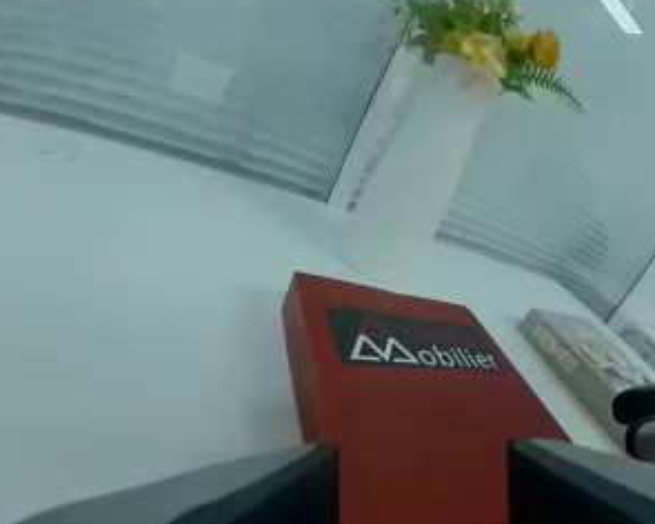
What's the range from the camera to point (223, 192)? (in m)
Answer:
Point (223, 192) sits about 0.396 m away.
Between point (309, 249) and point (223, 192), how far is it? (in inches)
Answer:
Close to 5.1 in.
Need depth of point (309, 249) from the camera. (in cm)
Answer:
The depth is 35.8 cm.
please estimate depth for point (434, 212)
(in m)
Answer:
It's about 0.328 m away.
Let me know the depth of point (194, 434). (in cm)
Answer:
15.2 cm or so.
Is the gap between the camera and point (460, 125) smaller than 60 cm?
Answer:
Yep
